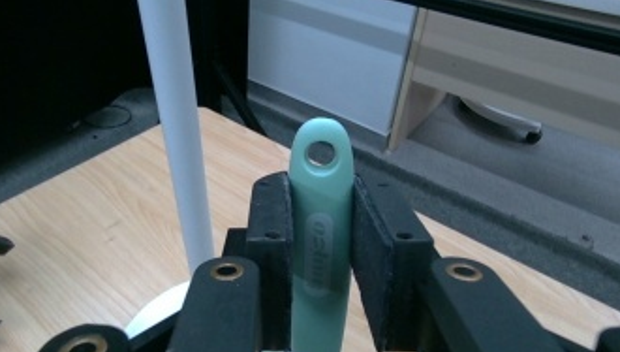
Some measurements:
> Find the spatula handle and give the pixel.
(322, 228)
